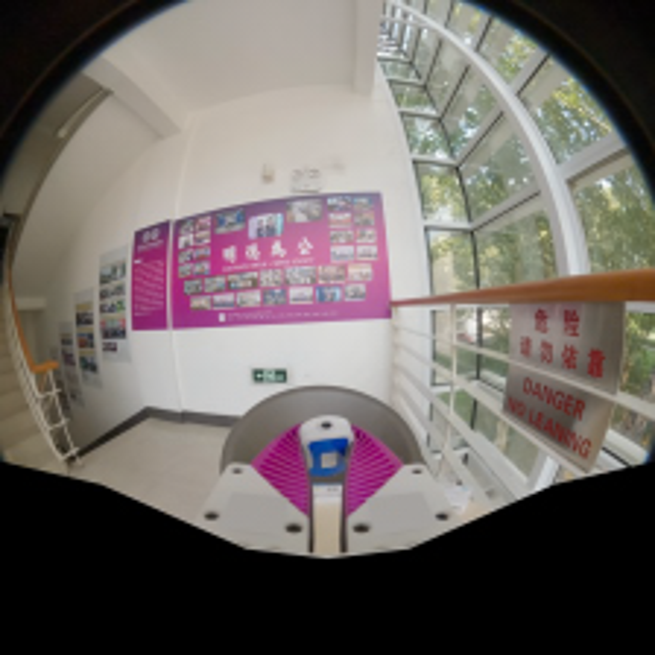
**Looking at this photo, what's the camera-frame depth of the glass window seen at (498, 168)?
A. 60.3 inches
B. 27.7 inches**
A. 60.3 inches

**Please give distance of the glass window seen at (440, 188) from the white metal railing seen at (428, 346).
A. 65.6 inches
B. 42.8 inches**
A. 65.6 inches

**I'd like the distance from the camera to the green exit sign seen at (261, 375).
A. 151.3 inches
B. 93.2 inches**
B. 93.2 inches

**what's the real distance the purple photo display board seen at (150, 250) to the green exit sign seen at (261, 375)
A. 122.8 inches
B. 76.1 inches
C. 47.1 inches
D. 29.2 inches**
B. 76.1 inches

